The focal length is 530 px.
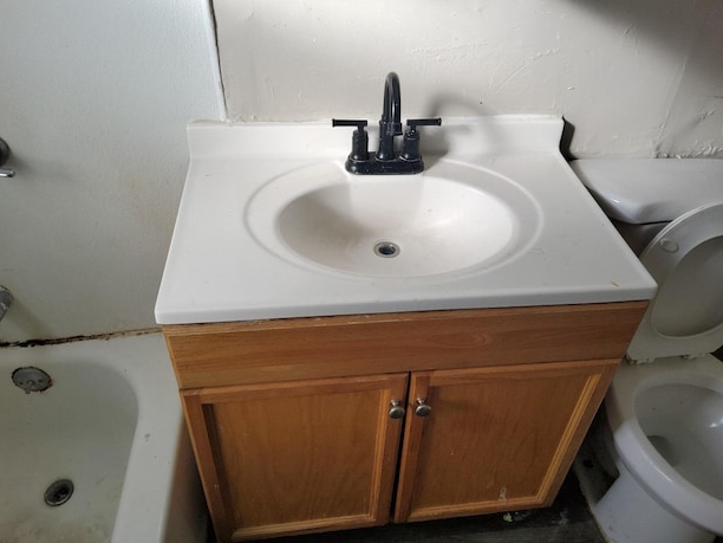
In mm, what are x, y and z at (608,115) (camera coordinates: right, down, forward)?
(500, -315, 1064)

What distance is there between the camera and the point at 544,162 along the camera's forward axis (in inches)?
41.2

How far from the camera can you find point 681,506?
988 mm

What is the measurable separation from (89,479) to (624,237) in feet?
4.39

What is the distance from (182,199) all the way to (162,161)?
17 centimetres

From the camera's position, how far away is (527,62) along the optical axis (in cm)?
98

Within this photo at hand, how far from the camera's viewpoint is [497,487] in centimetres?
112

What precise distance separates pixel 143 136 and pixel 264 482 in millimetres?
682

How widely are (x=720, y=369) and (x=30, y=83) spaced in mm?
1520

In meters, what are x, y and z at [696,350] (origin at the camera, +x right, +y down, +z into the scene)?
(0.75, 0.18, 1.18)

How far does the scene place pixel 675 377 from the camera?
1.20 m

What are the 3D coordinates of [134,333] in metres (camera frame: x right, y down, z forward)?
(-0.55, 0.15, 1.27)

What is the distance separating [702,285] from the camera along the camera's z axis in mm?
1080

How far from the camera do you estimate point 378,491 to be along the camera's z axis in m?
1.05

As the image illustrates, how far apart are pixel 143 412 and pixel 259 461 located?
33 centimetres

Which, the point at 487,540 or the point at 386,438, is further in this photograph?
the point at 487,540

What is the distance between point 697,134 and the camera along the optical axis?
110 cm

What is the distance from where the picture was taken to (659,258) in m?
0.99

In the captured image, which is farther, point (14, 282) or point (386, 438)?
point (14, 282)

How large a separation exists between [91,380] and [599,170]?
1.22m

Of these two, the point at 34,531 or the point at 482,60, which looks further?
the point at 34,531
